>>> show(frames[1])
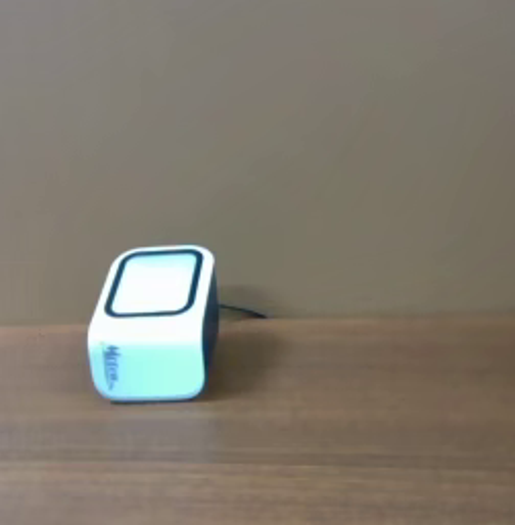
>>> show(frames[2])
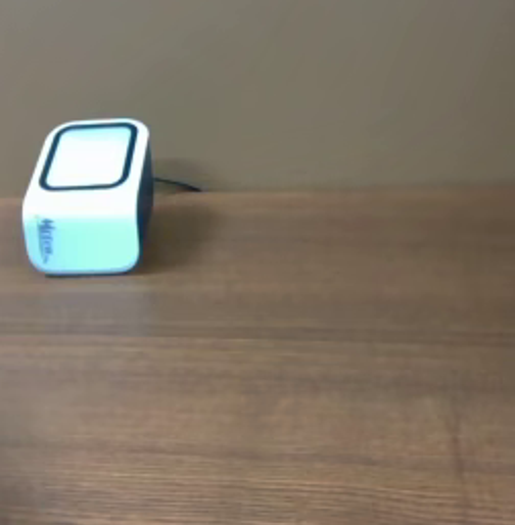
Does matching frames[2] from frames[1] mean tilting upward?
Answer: No.
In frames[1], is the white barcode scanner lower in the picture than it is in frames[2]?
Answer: Yes.
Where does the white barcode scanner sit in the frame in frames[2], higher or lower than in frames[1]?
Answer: Higher.
